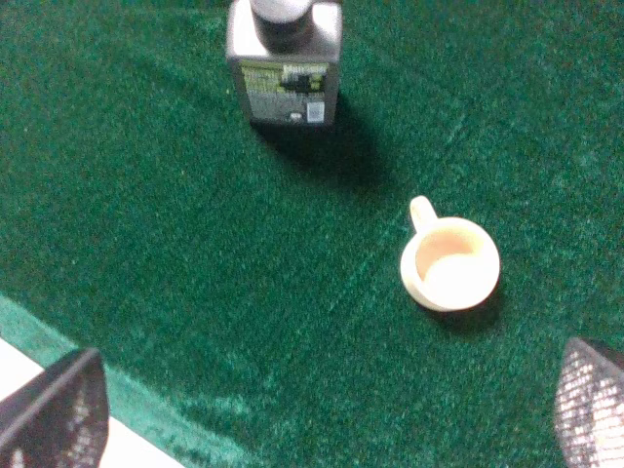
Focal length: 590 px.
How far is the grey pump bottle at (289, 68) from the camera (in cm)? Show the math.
Real span ~ 6.1 cm
Edges: (231, 68), (338, 68)
Apparent span = 338 - 231 = 107 px
Depth = focal length * real span / apparent span = 590 * 6.1 / 107 = 33.6 cm
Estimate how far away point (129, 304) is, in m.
0.394
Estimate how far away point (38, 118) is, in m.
0.417
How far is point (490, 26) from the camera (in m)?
0.433
